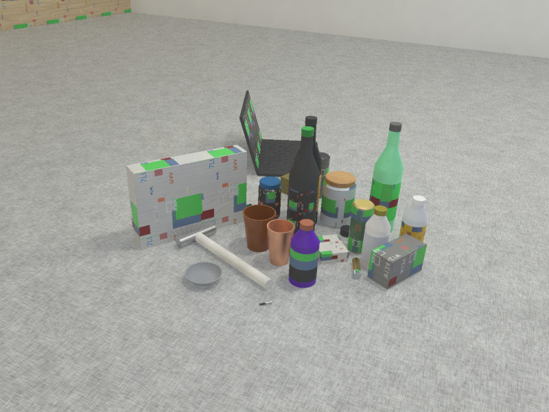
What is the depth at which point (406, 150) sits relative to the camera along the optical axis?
1.909 meters

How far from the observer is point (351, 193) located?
1.319m

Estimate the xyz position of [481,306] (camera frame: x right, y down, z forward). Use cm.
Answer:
(45.5, 22.1, 108.6)

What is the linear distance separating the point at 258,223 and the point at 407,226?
0.364m

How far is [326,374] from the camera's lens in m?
0.896

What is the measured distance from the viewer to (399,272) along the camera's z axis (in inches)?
44.55

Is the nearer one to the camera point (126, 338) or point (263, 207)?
point (126, 338)

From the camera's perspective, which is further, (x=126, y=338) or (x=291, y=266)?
(x=291, y=266)

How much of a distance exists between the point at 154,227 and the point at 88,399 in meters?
0.481

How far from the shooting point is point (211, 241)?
1.231 m

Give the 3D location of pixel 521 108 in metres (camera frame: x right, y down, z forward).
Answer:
(1.255, -0.496, 2.503)

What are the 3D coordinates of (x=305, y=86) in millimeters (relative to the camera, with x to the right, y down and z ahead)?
(171, -654, 2708)

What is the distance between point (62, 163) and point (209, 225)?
0.694 m

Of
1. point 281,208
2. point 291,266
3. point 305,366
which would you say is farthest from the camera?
point 281,208

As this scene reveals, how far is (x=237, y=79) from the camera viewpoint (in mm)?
2797

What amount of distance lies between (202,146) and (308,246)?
36.18 inches

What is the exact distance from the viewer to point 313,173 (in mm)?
1204

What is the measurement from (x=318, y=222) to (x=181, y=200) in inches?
15.45

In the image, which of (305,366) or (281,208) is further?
(281,208)

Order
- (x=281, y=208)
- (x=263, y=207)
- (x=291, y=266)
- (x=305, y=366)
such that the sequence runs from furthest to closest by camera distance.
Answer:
1. (x=281, y=208)
2. (x=263, y=207)
3. (x=291, y=266)
4. (x=305, y=366)

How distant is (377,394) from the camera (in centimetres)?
86.1

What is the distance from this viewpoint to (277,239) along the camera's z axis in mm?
1148

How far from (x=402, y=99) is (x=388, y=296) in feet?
5.561
